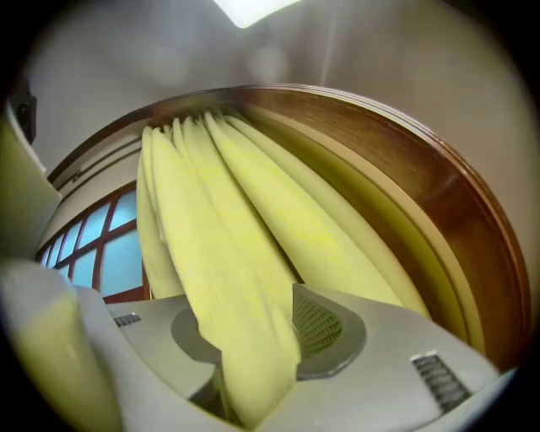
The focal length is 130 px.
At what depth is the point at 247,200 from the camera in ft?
0.654

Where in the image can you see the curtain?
(236, 278)
